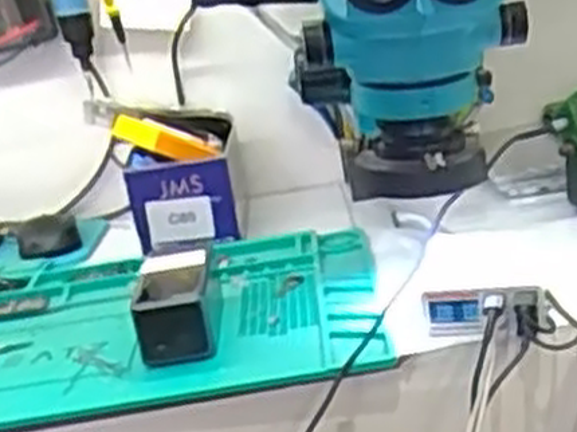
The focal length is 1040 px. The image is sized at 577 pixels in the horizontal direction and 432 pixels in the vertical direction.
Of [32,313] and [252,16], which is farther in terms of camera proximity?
[252,16]

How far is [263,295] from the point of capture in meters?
0.856

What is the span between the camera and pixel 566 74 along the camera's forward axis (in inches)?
46.02

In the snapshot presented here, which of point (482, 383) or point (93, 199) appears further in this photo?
point (93, 199)

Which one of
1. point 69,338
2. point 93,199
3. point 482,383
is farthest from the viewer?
point 93,199

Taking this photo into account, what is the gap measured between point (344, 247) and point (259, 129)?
250mm

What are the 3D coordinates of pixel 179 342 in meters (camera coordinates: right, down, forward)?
(-0.077, 0.091, 0.746)

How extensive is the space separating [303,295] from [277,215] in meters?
0.297

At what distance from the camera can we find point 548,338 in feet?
2.300

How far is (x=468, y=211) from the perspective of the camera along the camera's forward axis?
1.033 meters

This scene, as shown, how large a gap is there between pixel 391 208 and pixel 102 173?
0.307 m

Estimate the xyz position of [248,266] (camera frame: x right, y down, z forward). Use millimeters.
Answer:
(-34, 45, 914)

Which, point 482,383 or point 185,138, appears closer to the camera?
point 482,383

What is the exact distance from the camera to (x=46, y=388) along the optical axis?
2.472ft

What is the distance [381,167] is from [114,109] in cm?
36.7

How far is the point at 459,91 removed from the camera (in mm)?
702

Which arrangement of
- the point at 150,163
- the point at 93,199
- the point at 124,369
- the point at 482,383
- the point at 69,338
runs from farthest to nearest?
1. the point at 93,199
2. the point at 150,163
3. the point at 69,338
4. the point at 124,369
5. the point at 482,383

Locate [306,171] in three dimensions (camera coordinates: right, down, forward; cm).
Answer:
(2.1, -4.9, 115.6)

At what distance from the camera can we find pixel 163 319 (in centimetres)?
74.3

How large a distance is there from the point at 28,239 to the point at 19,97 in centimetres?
14.7

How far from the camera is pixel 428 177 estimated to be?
28.67 inches

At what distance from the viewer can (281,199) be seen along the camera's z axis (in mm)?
1135

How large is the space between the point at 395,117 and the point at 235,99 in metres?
0.410
